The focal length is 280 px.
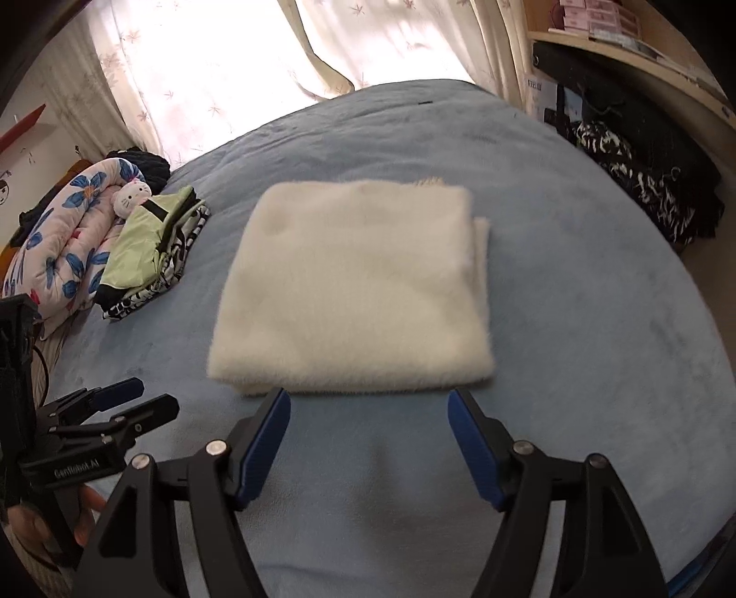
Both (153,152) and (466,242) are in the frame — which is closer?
(466,242)

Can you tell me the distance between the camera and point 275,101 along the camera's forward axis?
889 millimetres

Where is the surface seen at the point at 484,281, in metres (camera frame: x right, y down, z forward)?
(0.112, -0.035, 0.257)

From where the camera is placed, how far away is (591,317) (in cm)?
21.2

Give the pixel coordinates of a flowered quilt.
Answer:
(60, 258)

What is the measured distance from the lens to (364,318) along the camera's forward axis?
0.219m

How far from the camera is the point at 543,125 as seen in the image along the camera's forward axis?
0.434 metres

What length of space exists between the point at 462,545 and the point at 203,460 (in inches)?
7.25

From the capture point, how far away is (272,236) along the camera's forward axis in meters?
0.287

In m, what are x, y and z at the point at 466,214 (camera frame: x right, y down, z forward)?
(0.102, -0.107, 0.268)

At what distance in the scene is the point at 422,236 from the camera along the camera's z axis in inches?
10.18

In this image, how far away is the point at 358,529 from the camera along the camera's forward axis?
0.169 m

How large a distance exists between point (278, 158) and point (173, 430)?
62.9cm

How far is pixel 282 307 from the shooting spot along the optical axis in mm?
237

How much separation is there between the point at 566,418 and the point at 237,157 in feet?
3.362

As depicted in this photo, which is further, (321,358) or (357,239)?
(357,239)

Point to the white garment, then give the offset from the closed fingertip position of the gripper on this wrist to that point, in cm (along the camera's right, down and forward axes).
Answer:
(354, 295), offset (-1.3, -5.5, 10.2)

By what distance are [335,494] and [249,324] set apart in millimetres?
163
